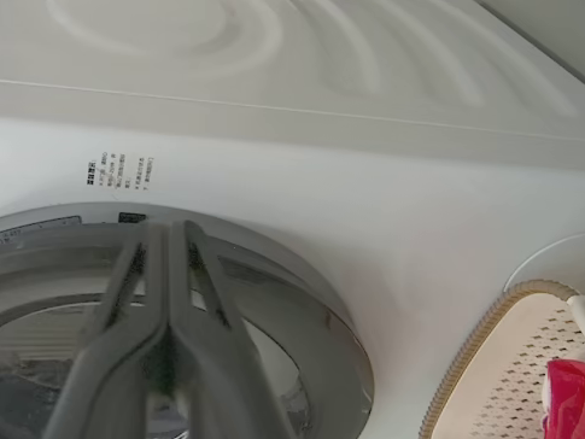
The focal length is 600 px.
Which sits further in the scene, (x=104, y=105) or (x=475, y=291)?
(x=475, y=291)

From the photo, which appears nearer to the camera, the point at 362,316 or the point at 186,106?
the point at 186,106

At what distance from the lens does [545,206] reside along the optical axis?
499 mm

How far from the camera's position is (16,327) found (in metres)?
0.486

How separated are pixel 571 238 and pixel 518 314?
2.99 inches

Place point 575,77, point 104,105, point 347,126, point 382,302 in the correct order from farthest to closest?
point 575,77, point 382,302, point 347,126, point 104,105

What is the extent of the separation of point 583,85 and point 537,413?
11.97 inches

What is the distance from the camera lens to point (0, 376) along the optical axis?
1.840 ft

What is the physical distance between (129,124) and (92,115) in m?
0.027

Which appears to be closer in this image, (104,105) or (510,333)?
(104,105)

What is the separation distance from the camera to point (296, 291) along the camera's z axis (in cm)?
45.6

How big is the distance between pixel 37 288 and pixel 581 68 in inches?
21.98

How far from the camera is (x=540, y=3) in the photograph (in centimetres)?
70.2

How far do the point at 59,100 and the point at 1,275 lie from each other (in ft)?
0.420

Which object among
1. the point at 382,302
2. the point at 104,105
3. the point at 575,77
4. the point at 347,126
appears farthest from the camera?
the point at 575,77

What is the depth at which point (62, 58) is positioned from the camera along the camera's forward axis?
1.416 feet

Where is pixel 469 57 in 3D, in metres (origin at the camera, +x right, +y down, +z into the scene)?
(0.167, -0.159, 0.620)

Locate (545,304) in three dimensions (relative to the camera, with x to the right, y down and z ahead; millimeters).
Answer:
(192, 64, 541)

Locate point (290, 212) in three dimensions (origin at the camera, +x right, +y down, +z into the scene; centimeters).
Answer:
(-0.4, -0.5, 45.5)

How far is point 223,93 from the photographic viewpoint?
0.449 meters

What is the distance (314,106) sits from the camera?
1.536 ft

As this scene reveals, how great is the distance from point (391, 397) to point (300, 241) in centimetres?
23.2

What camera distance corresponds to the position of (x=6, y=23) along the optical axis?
1.489ft
